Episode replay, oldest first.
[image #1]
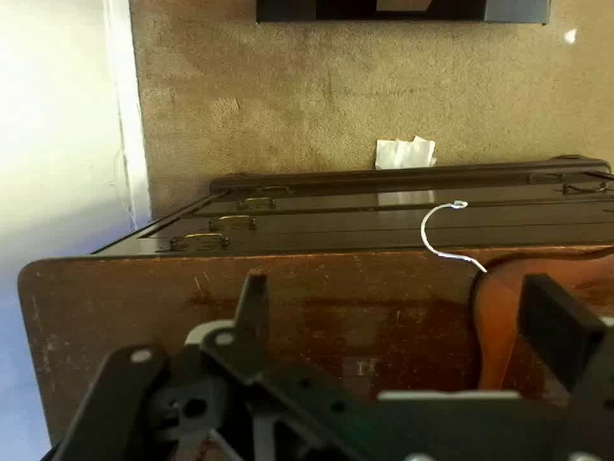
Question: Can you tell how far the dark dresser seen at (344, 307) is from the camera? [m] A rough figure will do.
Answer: 0.46 m, roughly.

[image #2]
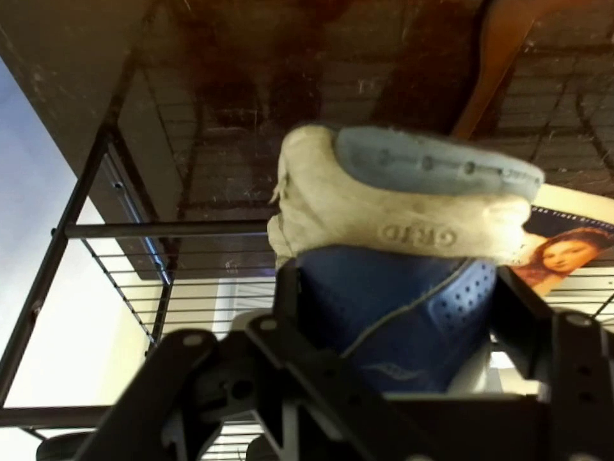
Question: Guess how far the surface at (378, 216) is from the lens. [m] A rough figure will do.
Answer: Estimated at 0.14 m.

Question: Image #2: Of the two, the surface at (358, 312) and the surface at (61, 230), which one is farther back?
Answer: The surface at (61, 230), by depth.

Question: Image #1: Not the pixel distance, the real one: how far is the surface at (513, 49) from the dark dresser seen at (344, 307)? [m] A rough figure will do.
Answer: My estimate is 0.94 m.

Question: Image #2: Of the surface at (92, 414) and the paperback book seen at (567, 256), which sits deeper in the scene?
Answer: The more distant is the paperback book seen at (567, 256).

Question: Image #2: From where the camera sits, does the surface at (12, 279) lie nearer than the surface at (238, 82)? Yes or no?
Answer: No

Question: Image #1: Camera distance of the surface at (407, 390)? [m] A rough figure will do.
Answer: About 0.47 m from the camera.

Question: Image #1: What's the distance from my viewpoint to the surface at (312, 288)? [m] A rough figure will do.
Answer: Approximately 0.45 m.

